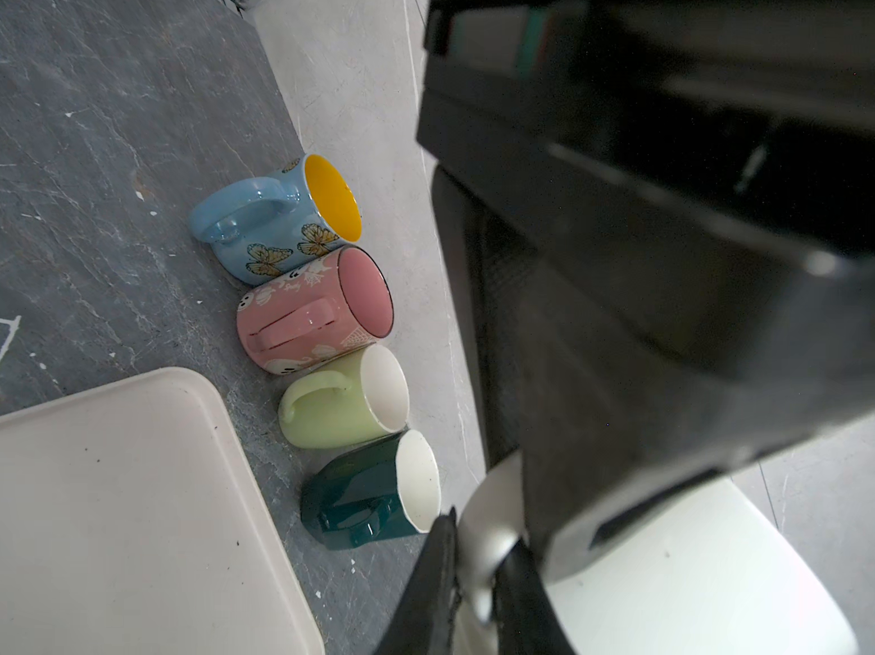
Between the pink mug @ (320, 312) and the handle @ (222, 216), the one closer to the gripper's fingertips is the pink mug.
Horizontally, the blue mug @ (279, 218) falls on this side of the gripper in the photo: left
